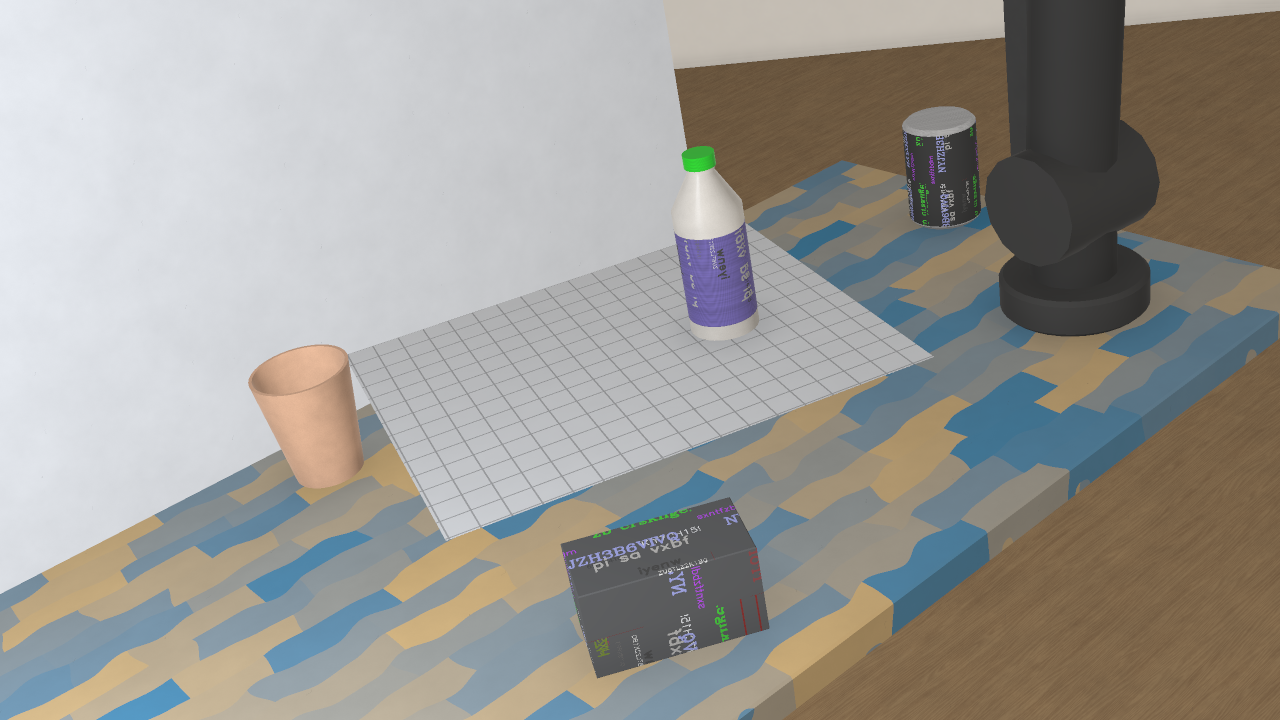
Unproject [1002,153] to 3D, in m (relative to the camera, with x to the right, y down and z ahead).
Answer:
(0.869, -0.495, 3.517)

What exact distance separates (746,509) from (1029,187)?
0.379m

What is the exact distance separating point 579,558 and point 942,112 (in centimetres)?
72.9

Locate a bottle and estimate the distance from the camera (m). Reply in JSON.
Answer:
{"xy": [713, 251], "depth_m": 1.353}

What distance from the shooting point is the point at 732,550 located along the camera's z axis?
0.991m

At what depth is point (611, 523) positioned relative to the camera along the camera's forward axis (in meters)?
1.168

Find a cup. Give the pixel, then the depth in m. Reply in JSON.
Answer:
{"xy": [312, 413], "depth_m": 1.242}

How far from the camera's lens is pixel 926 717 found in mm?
1946

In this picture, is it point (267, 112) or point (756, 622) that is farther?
point (267, 112)

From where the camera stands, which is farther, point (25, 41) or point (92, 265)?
point (92, 265)

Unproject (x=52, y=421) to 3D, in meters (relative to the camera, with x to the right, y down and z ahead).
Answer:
(-0.613, 0.064, 1.531)

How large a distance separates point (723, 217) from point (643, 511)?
12.20 inches

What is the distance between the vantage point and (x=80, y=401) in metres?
1.544

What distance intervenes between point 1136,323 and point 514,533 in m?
0.579

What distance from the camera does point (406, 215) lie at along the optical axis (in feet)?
5.688

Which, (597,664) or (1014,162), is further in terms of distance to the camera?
(1014,162)

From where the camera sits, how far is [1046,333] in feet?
4.277

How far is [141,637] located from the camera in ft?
3.743

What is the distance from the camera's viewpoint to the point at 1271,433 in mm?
2363
